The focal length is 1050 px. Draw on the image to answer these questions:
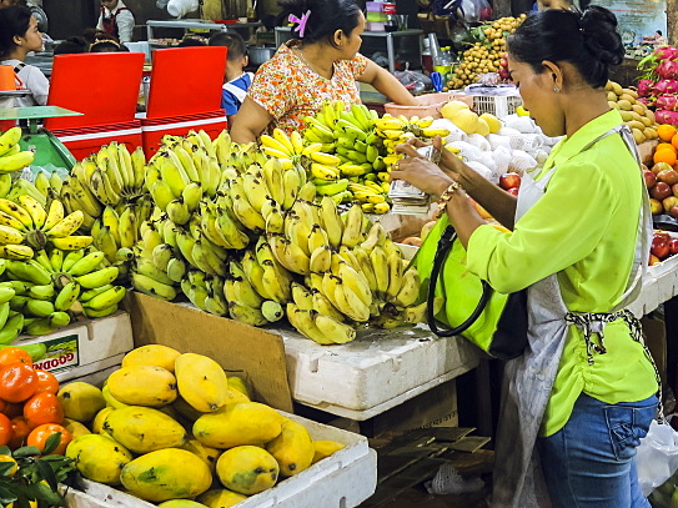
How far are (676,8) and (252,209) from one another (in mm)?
5301

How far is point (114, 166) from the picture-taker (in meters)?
3.17

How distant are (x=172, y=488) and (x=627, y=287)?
3.89 ft

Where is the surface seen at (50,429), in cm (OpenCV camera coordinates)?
(-60, 37, 228)

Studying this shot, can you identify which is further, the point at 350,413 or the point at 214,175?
the point at 214,175

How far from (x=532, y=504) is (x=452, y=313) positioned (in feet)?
1.80

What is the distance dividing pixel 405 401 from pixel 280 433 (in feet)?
1.72

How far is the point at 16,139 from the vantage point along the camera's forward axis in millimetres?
3181

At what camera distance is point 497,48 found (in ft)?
24.6

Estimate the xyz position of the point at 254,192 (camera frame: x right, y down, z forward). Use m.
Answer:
(-0.21, -0.15, 2.67)

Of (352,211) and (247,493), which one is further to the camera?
(352,211)

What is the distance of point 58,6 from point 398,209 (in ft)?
46.4

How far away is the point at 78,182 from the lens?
3257 mm

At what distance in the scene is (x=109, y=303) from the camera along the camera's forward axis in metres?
2.85

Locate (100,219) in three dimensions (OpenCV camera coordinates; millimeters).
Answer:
(-711, -107, 3225)

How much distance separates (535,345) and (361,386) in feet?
1.58

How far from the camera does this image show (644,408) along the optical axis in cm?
261

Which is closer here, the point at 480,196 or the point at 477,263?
the point at 477,263

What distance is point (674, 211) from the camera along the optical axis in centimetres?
416

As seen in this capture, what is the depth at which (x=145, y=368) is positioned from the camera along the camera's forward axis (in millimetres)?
2376

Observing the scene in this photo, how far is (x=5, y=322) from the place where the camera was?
2.71m
